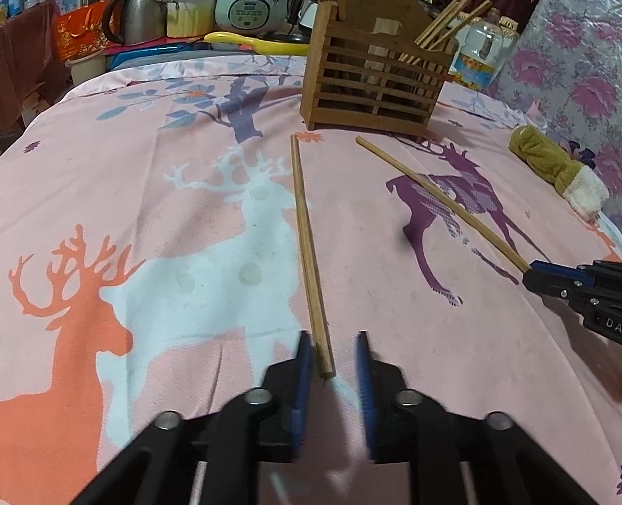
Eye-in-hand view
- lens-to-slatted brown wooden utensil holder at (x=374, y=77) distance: 260 mm.
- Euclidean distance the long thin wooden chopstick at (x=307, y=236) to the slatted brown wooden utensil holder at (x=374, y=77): 199 mm.
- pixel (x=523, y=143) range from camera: 355 mm.
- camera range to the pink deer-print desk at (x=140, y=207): 173 mm.
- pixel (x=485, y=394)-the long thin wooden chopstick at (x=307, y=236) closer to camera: Pixel (x=485, y=394).
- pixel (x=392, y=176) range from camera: 248 mm.
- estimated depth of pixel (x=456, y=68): 627 mm.
